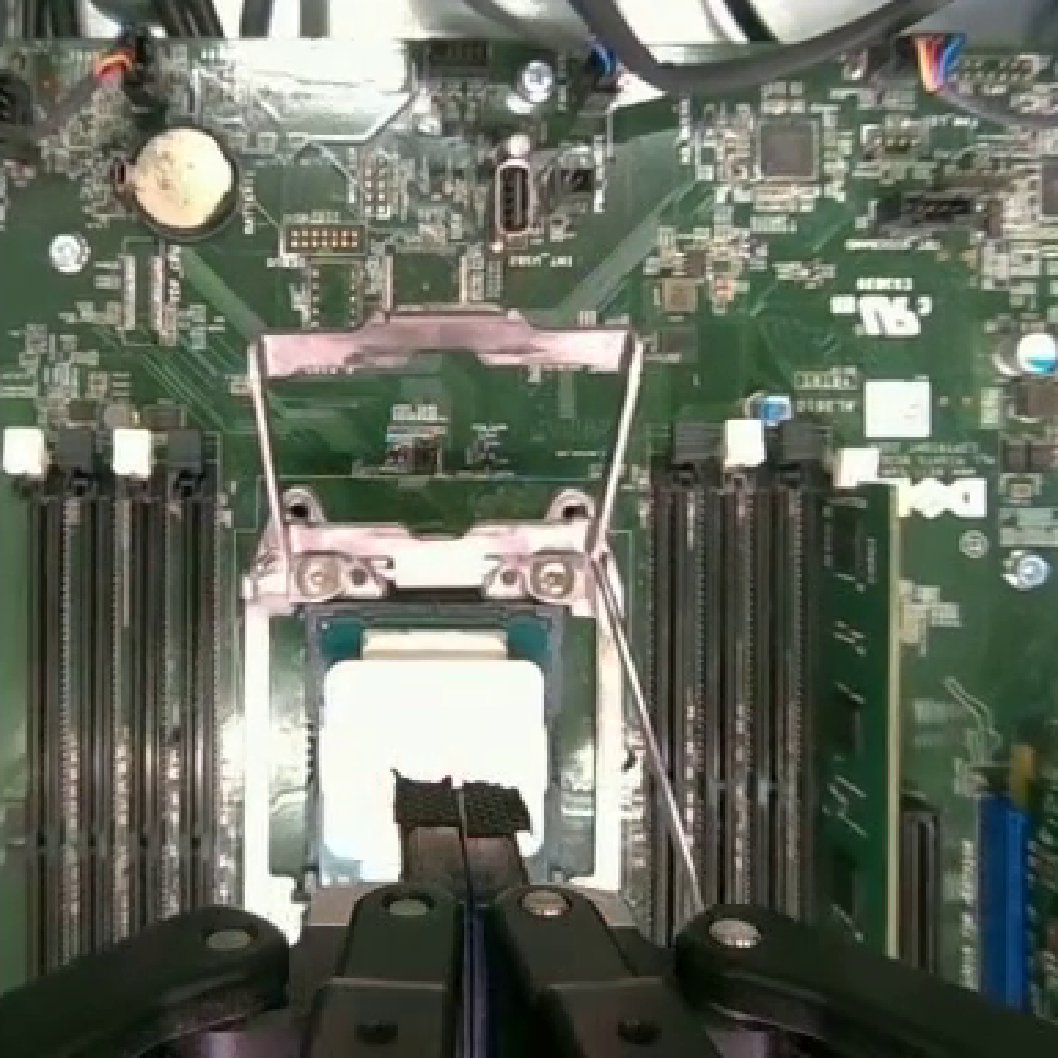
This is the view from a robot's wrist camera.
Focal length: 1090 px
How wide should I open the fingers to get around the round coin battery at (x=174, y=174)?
Approximately 22 millimeters.

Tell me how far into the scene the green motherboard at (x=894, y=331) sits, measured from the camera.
Approximately 223 millimeters.

